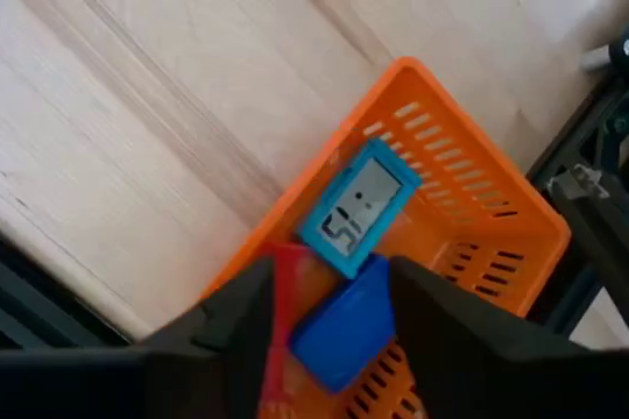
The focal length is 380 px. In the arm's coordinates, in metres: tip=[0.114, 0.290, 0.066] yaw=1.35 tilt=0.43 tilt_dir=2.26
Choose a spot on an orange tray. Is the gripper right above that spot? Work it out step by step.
Orange tray: at (478, 221)
Going straight down, the gripper lands at: (279, 243)
Offset right in the picture ≈ 0.098 m
Offset up in the picture ≈ 0.011 m
Picture right, in the arm's axes = (cos(yaw), sin(yaw)) = (cos(1.35), sin(1.35)) = (0.219, 0.976)
Picture up, in the arm's axes = (-sin(yaw), cos(yaw)) = (-0.976, 0.219)
Move = offset right × picture right + offset up × picture up = 0.098 × (0.219, 0.976) + 0.011 × (-0.976, 0.219) = (0.011, 0.098) m
Goal = tip + move = (0.114, 0.290) + (0.011, 0.098) = (0.125, 0.388) m
Length of the move = √(0.011² + 0.098²) = 0.099 m
Lined up (within 0.02 m)? 0.099 ≥ 0.02, so no
